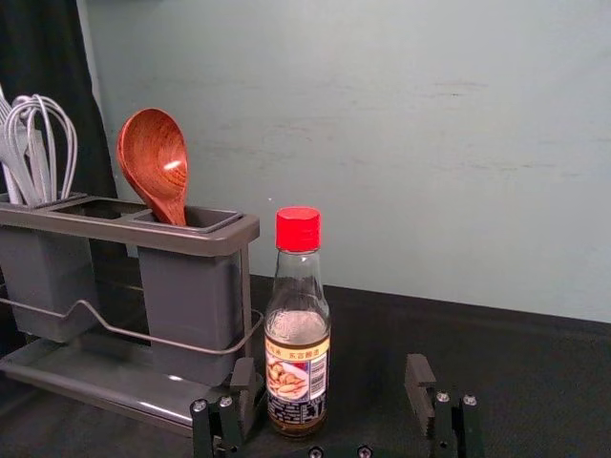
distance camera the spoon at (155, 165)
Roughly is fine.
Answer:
In camera coordinates, the spoon at (155, 165) has a depth of 27 centimetres.
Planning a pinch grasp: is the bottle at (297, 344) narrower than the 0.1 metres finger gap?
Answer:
yes
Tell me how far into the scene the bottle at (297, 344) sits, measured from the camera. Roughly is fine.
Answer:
The depth of the bottle at (297, 344) is 25 centimetres.
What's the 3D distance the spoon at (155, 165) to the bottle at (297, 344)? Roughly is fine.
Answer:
The vector from the spoon at (155, 165) to the bottle at (297, 344) has a length of 16 centimetres.
